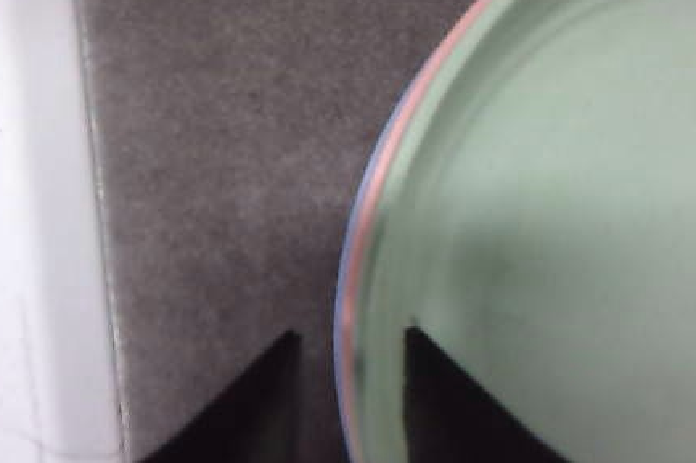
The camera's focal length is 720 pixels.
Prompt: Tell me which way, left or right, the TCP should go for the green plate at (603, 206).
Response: The green plate at (603, 206)? right.

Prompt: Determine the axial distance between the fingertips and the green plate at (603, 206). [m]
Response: 0.055 m more.

